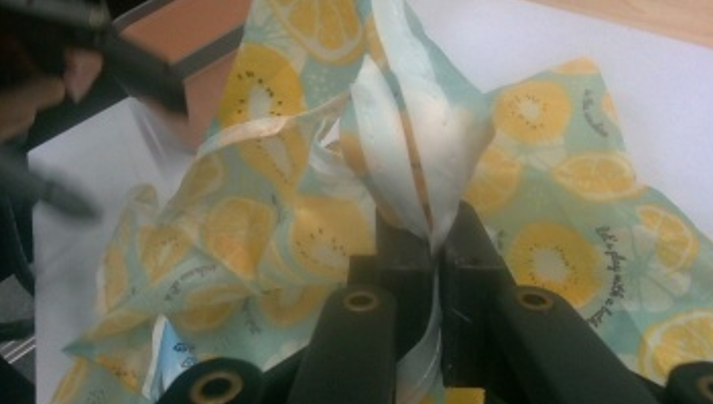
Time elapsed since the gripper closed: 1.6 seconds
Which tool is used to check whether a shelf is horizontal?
A spirit level
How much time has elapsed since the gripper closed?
1.6 seconds
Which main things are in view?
Printed crumpled material, black gripper parts, white surface
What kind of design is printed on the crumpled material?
Yellow fruit slices
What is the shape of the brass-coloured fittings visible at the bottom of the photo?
Round, ring-like
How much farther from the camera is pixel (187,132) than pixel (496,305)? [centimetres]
32.8cm
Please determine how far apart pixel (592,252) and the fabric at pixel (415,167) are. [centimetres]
15.2cm
